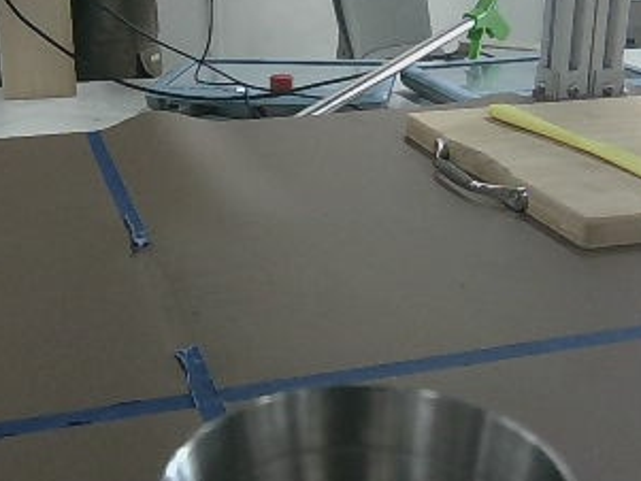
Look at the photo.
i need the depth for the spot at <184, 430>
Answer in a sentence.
The spot at <184, 430> is at a depth of 345 millimetres.

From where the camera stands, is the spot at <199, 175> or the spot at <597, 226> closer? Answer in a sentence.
Out of the spot at <199, 175> and the spot at <597, 226>, closest to the camera is the spot at <597, 226>.

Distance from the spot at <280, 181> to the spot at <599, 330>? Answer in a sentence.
Between the spot at <599, 330> and the spot at <280, 181>, the distance is 248 millimetres.

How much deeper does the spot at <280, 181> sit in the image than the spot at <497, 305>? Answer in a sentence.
Relative to the camera, the spot at <280, 181> is deeper than the spot at <497, 305> by 168 millimetres.

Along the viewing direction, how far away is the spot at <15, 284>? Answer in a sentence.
The camera is separated from the spot at <15, 284> by 461 millimetres.

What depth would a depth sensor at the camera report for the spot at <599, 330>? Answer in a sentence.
Looking through the camera, the spot at <599, 330> is about 420 millimetres away.

